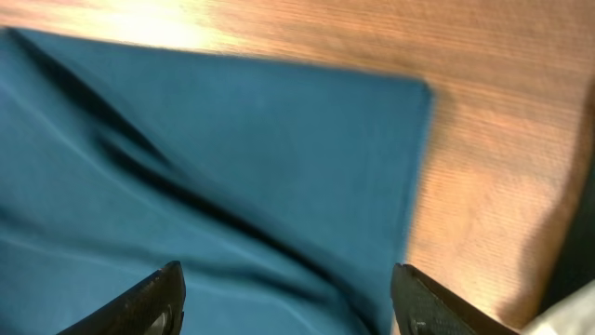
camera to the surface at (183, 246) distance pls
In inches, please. Approximately 8.9 inches.
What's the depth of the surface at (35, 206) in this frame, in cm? Approximately 25.4 centimetres.
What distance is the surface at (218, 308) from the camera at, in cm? Approximately 22.8 centimetres.
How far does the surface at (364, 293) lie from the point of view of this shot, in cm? Approximately 20.0 centimetres.
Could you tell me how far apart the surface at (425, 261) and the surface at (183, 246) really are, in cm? Approximately 17.0 centimetres.
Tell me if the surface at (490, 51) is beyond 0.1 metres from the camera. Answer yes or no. Yes.
